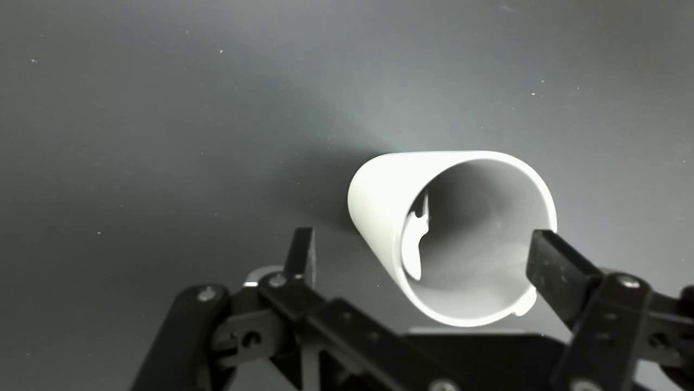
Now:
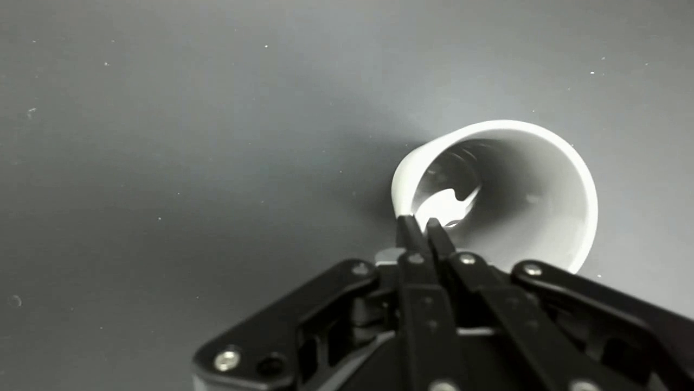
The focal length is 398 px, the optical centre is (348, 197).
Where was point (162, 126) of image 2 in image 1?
[103, 134]
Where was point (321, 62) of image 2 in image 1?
[279, 71]
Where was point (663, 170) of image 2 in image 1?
[588, 182]
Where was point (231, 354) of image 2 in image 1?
on the gripper
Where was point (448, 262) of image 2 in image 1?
on the gripper
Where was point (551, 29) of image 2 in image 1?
[498, 49]
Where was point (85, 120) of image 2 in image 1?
[8, 125]
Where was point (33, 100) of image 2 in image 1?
out of view
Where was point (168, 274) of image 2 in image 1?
[111, 293]
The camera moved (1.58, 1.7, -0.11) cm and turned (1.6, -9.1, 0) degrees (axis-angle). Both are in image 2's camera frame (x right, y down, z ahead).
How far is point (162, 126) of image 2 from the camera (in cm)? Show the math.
Same point in image 1: (103, 134)
Lens distortion: small
Without the rotation = (103, 134) rotated by (-1.6, 9.1, 0) degrees = (184, 150)
Parallax in y = 150 − 126 = 24 px
Pixels from centre = 150 − 197 = -47 px
Depth = (focal length × move down − pixels from centre × move ahead) ÷ parallax = (398 × 1.7 − (-47) × (-0.11)) ÷ 24 = (676.6 − 5.17) ÷ 24 = 671.43 ÷ 24 = 28.0 cm
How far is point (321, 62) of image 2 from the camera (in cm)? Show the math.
Same point in image 1: (279, 71)
Lens distortion: small
Without the rotation = (279, 71) rotated by (-1.6, 9.1, 0) degrees = (343, 85)
Parallax in y = 85 − 62 = 23 px
Pixels from centre = 85 − 197 = -112 px
Depth = (focal length × move down − pixels from centre × move ahead) ÷ parallax = (398 × 1.7 − (-112) × (-0.11)) ÷ 23 = (676.6 − 12.32) ÷ 23 = 664.28 ÷ 23 = 28.9 cm
